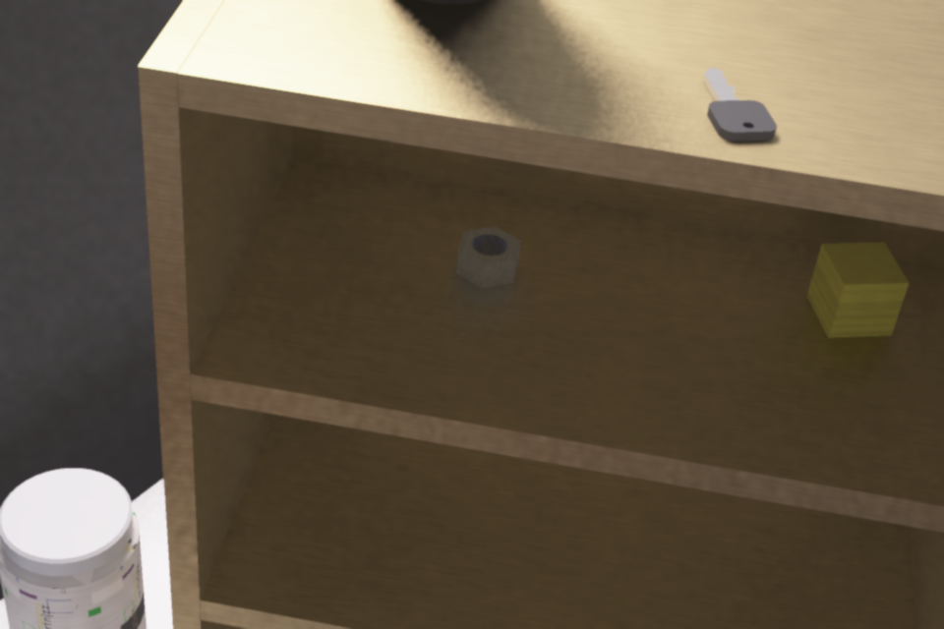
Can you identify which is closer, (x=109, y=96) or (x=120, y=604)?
(x=120, y=604)

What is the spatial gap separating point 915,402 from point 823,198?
0.160 m

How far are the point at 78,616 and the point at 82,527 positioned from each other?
0.183ft

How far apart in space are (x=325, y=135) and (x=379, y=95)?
0.672 feet

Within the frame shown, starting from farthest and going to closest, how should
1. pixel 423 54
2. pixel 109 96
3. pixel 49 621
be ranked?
pixel 109 96, pixel 49 621, pixel 423 54

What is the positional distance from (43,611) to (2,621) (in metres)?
0.147

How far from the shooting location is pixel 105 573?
904 mm

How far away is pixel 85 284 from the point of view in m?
1.154

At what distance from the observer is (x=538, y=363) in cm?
63.1

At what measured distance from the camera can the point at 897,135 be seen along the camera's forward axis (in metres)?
0.529

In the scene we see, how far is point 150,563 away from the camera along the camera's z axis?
1087 millimetres

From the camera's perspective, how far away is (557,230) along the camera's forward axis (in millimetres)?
708

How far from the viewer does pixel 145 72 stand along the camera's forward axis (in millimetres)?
522

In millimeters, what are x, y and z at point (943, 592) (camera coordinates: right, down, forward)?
(214, 126, 682)

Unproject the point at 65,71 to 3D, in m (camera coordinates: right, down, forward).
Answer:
(-0.281, -0.168, 1.038)

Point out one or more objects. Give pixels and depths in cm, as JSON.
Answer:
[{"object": "cube", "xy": [856, 289], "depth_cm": 64.6}, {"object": "key", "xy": [737, 112], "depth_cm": 52.5}]

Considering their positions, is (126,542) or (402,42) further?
(126,542)

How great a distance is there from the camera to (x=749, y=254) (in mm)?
706
